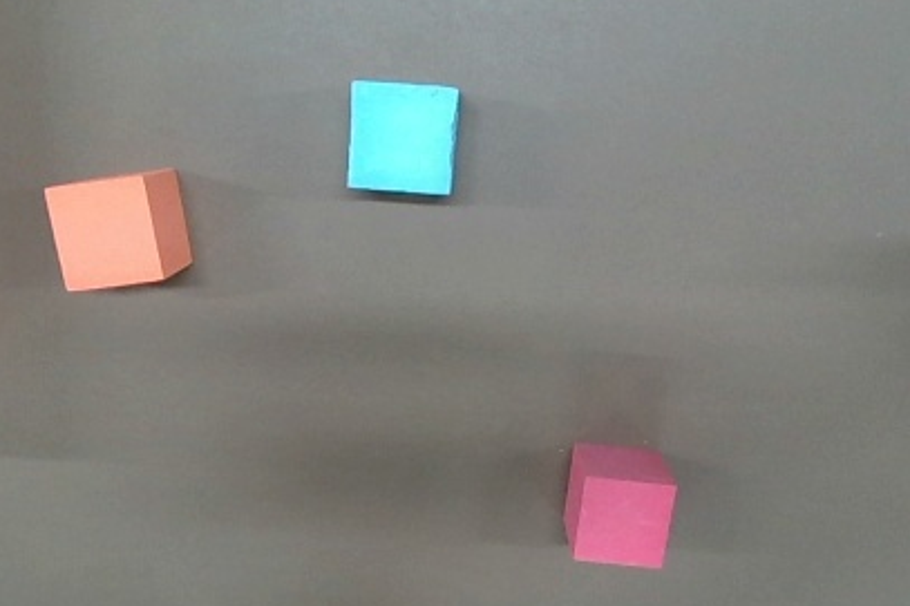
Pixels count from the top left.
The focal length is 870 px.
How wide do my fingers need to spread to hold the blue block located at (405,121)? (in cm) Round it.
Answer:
6 cm.
